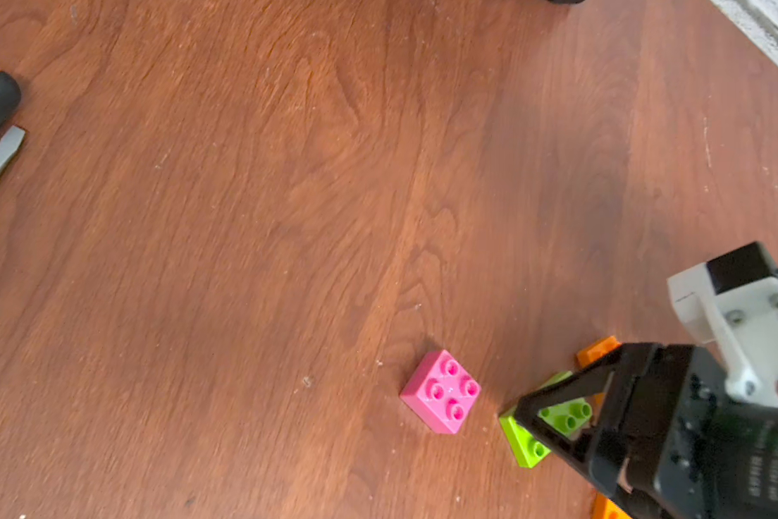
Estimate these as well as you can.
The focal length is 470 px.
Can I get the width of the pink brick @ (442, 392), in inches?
1.4 inches
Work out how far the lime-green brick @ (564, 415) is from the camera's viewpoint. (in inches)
11.5 inches
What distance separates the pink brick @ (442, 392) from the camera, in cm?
25.7 centimeters
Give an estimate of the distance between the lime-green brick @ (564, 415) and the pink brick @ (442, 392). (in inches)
3.6 inches
